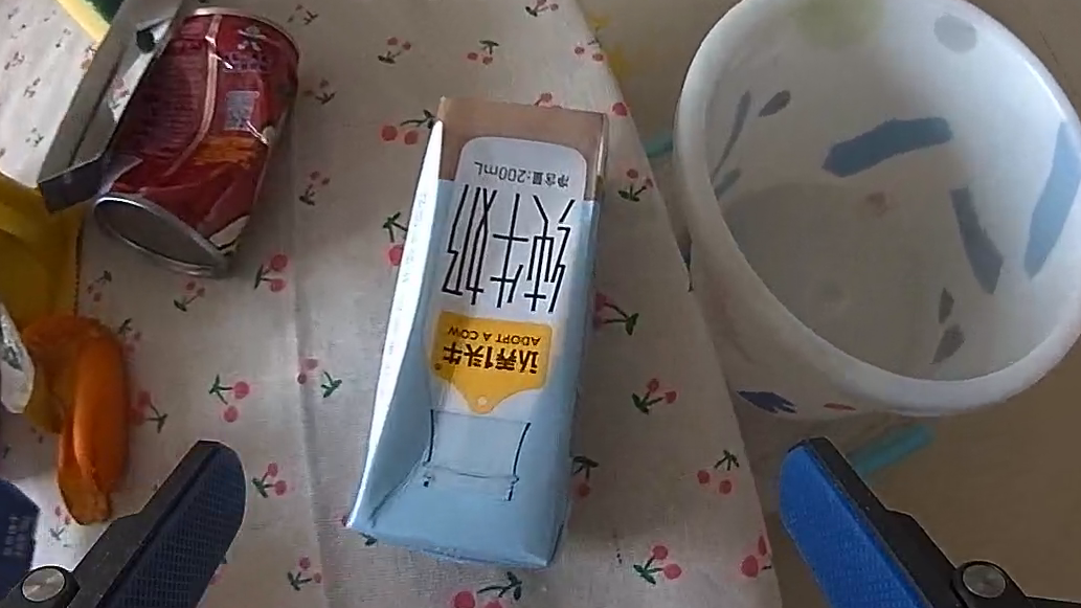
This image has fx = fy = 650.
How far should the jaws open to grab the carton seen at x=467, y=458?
About 4.8 cm across.
